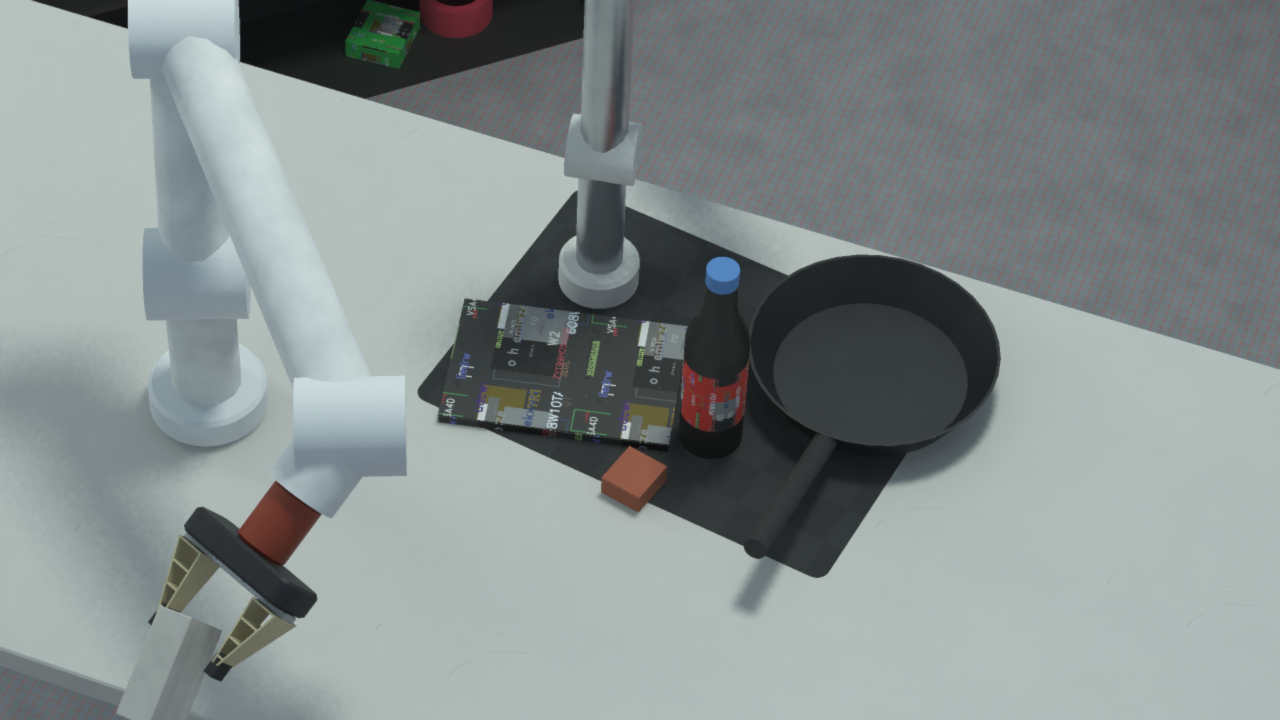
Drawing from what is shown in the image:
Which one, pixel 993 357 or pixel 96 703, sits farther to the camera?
pixel 96 703

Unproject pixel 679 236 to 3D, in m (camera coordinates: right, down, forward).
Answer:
(0.039, -0.122, 3.429)

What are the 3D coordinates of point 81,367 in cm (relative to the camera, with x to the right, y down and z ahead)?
(-53.0, 0.7, 329.2)

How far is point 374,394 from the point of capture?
2840 millimetres

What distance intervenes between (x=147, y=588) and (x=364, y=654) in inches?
8.27

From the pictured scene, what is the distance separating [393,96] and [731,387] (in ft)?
5.412

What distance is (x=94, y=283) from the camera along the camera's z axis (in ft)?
11.031

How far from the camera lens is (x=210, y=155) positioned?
295.0 centimetres

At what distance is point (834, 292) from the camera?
3365mm

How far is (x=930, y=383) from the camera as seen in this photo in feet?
10.859

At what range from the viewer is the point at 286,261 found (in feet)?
9.507

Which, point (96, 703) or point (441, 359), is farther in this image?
point (96, 703)

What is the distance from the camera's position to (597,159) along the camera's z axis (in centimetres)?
322.0

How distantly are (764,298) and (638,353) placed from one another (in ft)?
0.432

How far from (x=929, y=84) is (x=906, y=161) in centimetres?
15.3

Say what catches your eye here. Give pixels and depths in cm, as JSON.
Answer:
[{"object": "pan", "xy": [867, 364], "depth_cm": 332.3}, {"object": "bottle", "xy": [715, 367], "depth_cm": 314.5}]

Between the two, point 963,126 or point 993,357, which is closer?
point 993,357

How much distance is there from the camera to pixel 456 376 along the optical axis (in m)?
3.287
